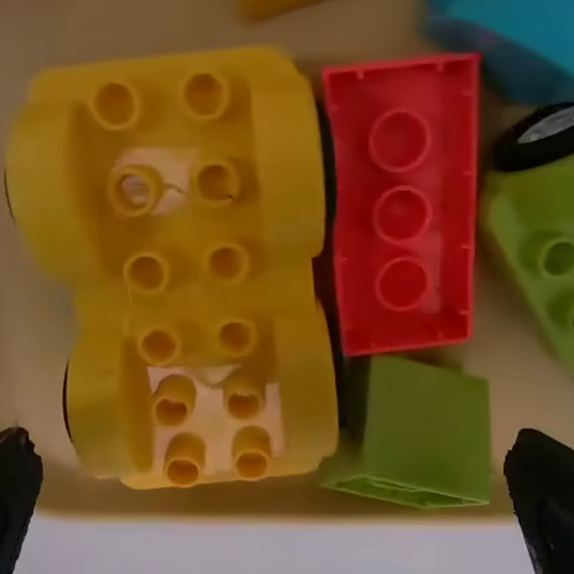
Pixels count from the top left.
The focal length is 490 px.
Question: In a top-to-bottom list of what's in the photo, would the red block at (x=366, y=245) be placed after the green block at (x=427, y=427)?
Answer: no

Question: Going from the bottom of the image toward the top, which do you get to later: the green block at (x=427, y=427) or the red block at (x=366, y=245)?
Answer: the red block

